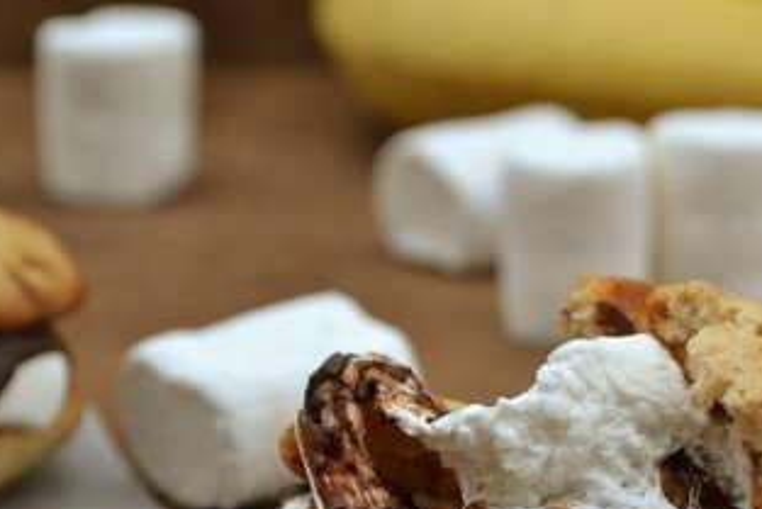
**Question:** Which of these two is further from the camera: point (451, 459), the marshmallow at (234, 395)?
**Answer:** marshmallow at (234, 395)

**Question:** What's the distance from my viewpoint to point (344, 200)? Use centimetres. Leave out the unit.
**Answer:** 52.6

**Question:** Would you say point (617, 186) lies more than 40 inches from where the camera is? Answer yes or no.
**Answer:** No

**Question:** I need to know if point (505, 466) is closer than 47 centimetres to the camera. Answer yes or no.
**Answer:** Yes

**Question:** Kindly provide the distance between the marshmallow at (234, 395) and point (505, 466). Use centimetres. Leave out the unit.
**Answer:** 7.9

